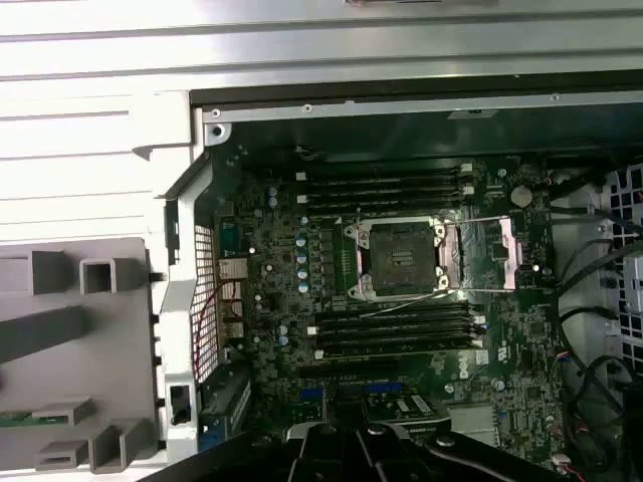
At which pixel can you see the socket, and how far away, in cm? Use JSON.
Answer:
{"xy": [401, 257], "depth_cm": 36.2}

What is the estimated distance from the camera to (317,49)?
389 mm

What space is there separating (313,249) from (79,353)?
9.46 inches

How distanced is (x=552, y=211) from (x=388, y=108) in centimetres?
25.3

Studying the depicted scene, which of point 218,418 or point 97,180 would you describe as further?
point 97,180

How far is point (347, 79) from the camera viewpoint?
15.31 inches

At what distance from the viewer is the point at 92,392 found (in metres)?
0.369

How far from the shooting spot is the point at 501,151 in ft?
1.168

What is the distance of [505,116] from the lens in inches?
9.62

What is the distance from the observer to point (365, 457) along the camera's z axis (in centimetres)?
10.5

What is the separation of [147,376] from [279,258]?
167 mm

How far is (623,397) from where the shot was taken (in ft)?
1.056

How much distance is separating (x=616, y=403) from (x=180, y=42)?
52.0 cm

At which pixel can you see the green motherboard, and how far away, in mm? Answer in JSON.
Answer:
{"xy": [302, 332], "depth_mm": 360}

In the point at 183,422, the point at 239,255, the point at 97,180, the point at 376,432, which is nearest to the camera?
the point at 376,432

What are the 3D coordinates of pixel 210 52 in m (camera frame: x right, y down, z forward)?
(-0.106, -0.188, 0.387)

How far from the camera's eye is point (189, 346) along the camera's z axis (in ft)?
0.686

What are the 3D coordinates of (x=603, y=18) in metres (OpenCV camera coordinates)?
(0.285, -0.228, 0.396)

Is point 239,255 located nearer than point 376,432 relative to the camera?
No
